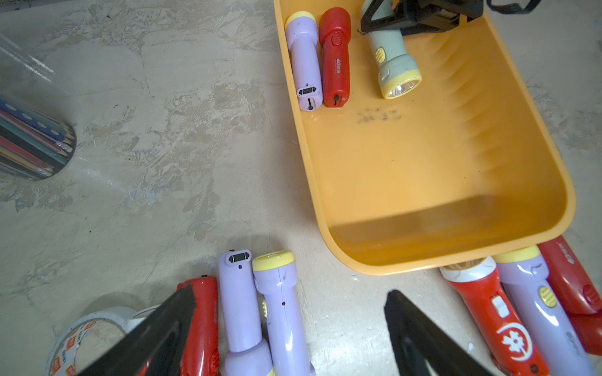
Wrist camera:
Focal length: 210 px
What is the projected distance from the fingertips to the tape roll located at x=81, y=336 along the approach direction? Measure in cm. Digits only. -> 6.8
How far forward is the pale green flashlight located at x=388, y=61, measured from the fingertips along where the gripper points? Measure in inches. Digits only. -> 9.3
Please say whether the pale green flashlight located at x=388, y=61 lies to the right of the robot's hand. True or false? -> true
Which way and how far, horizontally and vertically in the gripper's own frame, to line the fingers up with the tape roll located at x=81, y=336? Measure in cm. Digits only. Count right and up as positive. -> (-22.5, -15.0)
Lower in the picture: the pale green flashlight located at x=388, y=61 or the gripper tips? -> the gripper tips
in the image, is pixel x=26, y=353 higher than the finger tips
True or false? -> false
